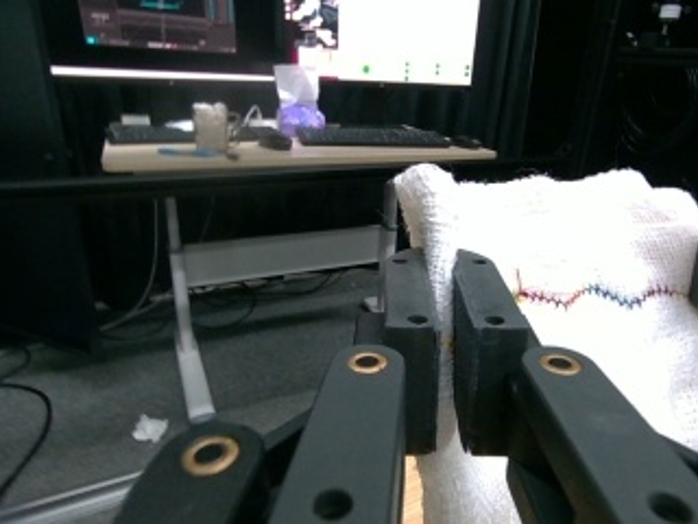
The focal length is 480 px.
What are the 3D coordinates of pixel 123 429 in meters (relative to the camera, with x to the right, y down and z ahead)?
(-0.607, 0.452, 1.329)

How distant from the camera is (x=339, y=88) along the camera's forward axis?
5.275ft

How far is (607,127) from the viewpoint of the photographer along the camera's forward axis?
1.26 m

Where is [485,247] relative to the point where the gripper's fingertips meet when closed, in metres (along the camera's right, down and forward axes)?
(0.019, -0.012, 0.017)

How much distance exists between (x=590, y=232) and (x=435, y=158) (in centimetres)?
110.7

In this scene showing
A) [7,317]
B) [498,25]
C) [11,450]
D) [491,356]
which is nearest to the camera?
[491,356]

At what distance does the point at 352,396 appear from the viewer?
0.205ft

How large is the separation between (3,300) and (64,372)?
0.29 meters

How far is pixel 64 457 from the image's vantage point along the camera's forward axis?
1236 mm

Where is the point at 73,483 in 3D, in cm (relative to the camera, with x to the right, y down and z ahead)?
(-64.6, 52.1, 116.3)

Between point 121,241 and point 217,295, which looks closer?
point 121,241

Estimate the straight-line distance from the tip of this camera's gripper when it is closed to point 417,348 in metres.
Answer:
0.04

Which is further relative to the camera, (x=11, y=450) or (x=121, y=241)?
(x=121, y=241)

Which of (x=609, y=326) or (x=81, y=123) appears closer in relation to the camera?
(x=609, y=326)

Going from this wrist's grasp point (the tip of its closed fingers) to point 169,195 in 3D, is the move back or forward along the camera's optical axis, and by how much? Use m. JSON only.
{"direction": "forward", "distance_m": 0.800}

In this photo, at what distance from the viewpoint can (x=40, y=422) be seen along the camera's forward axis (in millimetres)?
1346

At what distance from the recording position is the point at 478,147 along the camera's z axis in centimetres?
135.8

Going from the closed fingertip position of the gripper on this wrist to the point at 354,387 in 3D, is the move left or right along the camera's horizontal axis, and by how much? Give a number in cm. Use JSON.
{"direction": "left", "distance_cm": 1.8}

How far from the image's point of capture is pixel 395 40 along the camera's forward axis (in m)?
1.44

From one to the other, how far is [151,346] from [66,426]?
39.1cm

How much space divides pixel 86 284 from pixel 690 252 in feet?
4.78

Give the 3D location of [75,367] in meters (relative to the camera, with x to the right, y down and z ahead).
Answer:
(-0.864, 0.336, 1.571)

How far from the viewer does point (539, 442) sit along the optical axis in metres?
0.06

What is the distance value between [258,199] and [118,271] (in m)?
0.57

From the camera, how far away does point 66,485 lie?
1.16 meters

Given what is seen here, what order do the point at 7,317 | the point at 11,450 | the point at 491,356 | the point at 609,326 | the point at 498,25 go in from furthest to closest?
1. the point at 498,25
2. the point at 7,317
3. the point at 11,450
4. the point at 609,326
5. the point at 491,356

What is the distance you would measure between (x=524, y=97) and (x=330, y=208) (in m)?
0.99
